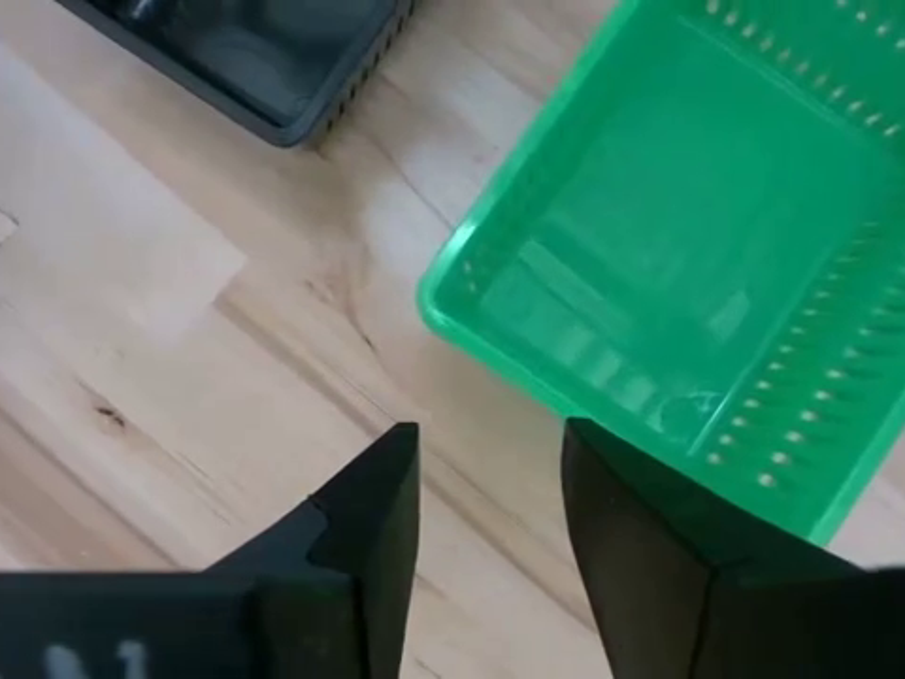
Input: Is the left half of the image free of the part of the black basket at (272, 57)?
Output: no
Input: To hold on to the part of the green basket at (724, 261) with a single half-width crop, which side should I cut away, left or right?
Output: left
